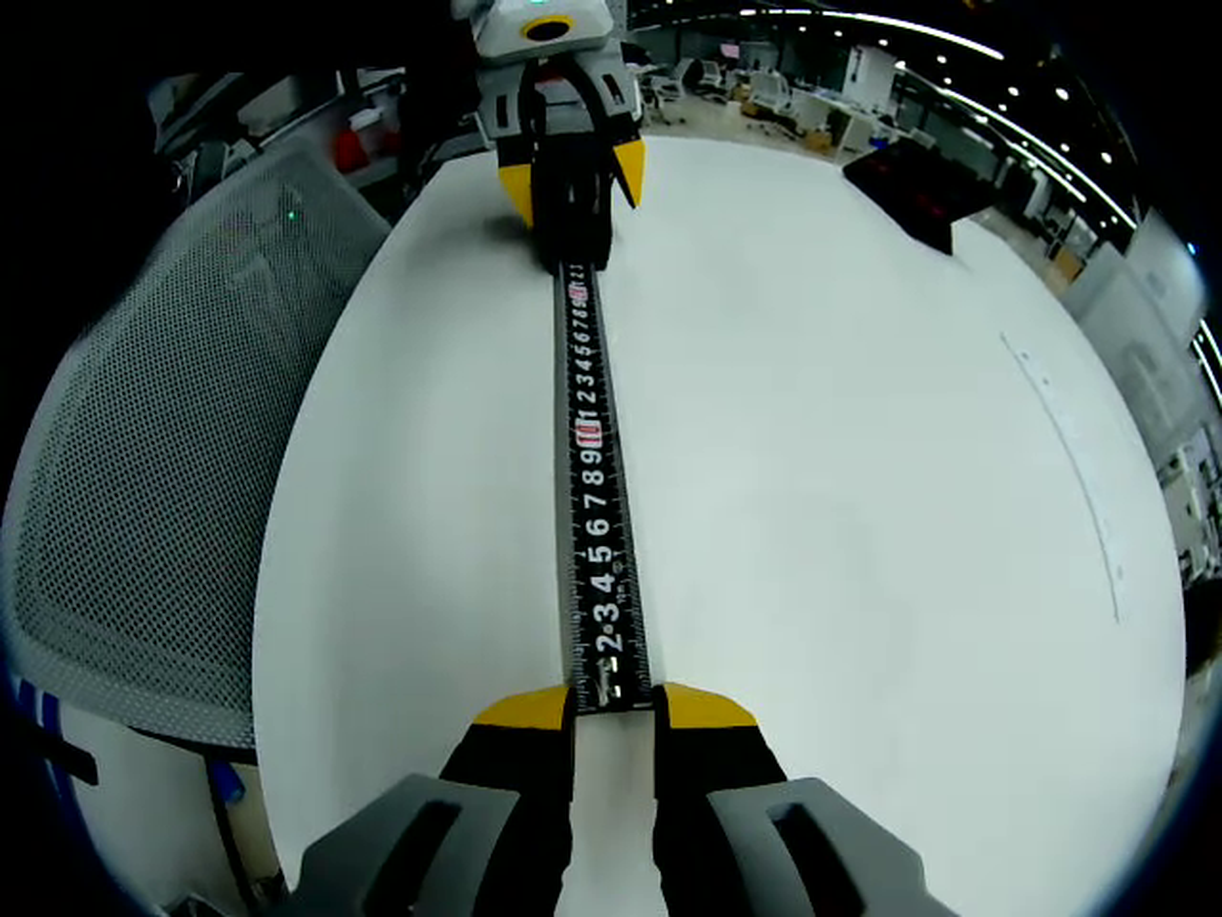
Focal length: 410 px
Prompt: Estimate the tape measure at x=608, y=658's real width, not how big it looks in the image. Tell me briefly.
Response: Best guess: 2.5 centimeters.

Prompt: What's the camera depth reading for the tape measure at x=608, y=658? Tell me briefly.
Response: Maybe 11.7 centimeters.

